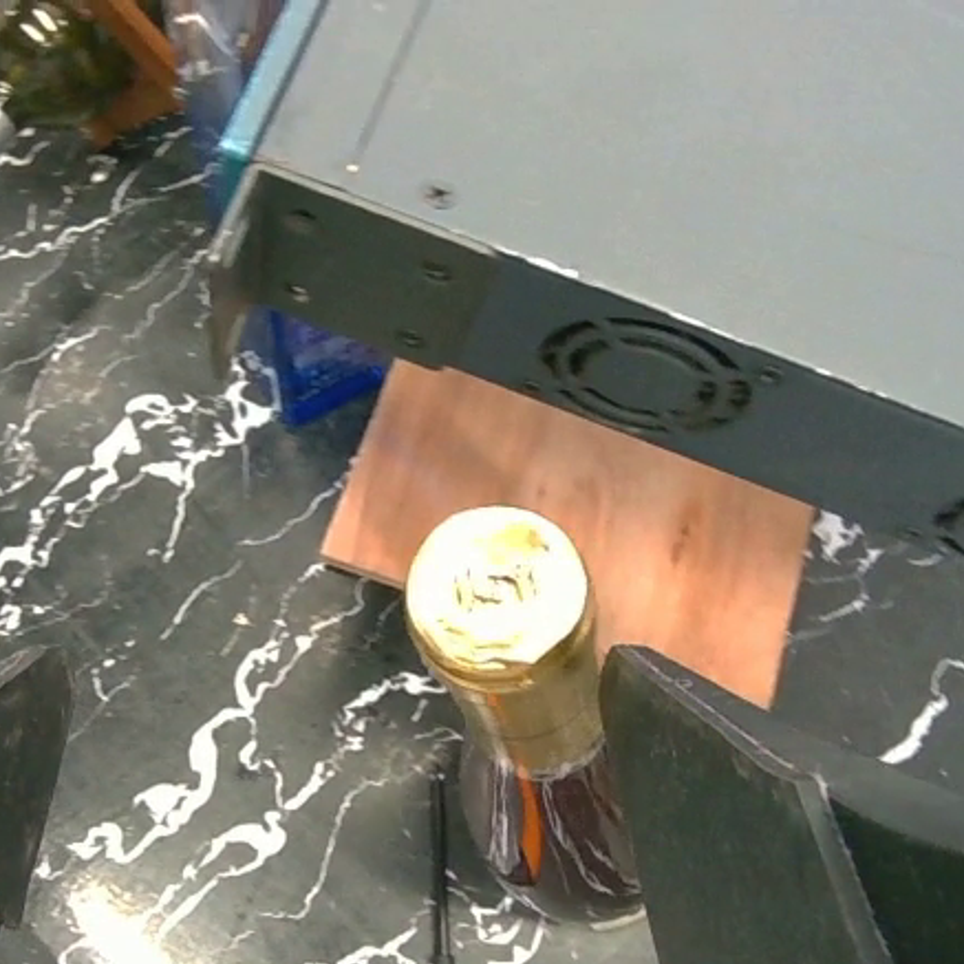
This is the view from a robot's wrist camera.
Which direction, left or right, do you sweep the wine bottle at (56, 65) to get it closer to the gripper, as the camera sees it?
right

Which side of the wooden board at (687, 534) would you tap to send it toward the middle of the picture, right or left?
right

